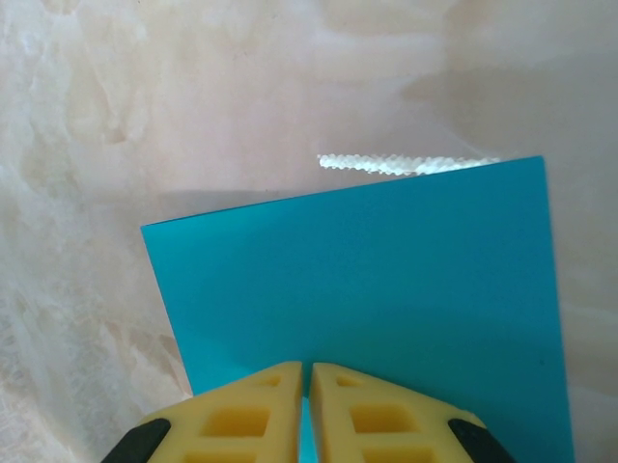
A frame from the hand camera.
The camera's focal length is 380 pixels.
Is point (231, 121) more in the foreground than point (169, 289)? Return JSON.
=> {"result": true}
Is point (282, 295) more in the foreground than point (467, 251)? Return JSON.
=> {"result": false}
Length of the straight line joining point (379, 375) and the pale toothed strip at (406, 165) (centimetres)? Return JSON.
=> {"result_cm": 4.5}
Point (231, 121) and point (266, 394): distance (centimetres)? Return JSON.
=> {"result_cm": 6.1}
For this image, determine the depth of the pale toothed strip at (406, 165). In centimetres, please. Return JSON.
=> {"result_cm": 6.9}
